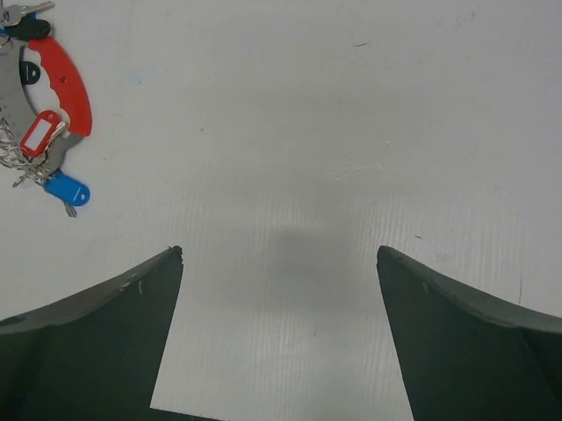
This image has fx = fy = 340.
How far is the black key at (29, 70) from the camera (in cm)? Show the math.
Actual size ~ 2.1 cm
Edge pixels: (29, 62), (29, 84)
Size in the image = 84 - 62 = 22 px
Distance from the camera = focal length * actual size / size in the image = 340 * 2.1 / 22 = 32.5 cm
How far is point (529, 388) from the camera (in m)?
0.060
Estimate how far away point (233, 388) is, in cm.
30.2
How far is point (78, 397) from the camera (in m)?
0.075
